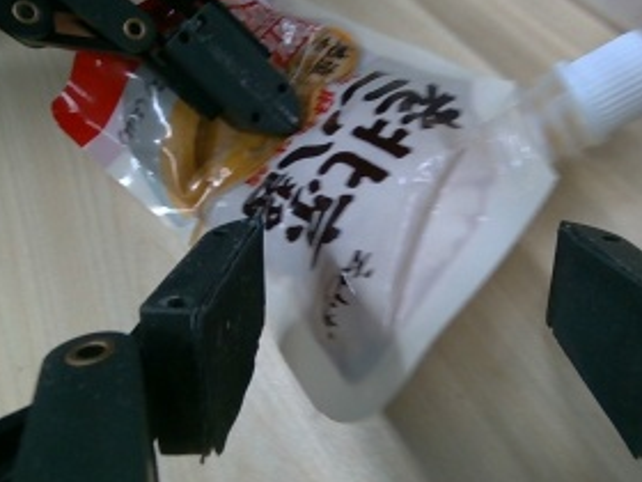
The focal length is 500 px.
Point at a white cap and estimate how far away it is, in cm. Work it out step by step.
Position in the image: (617, 81)
Edges: (601, 48), (635, 118)
Size in the image = √((635 - 601)² + (118 - 48)²) = 78 px
Physical size ≈ 1.7 cm
Depth = focal length × physical size / size in the image = 500 × 1.7 / 78 = 10.9 cm
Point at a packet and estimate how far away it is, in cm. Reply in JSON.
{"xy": [397, 193], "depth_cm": 10.8}
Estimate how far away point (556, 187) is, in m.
0.123
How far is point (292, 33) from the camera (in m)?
0.165
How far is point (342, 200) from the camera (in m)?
0.112
